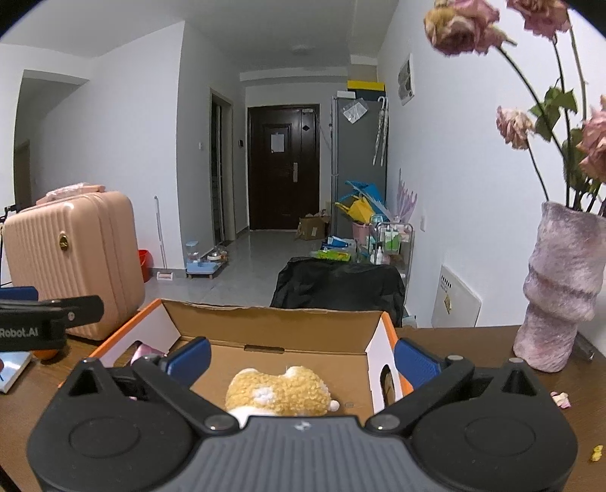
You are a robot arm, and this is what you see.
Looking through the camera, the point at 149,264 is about 8.7 feet away.
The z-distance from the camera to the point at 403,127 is 6.2 feet.
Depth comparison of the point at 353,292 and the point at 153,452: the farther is the point at 353,292.
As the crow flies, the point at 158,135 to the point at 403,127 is 7.2 feet.
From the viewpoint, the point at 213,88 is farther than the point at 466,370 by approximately 8.9 feet.
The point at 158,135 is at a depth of 7.2 feet.
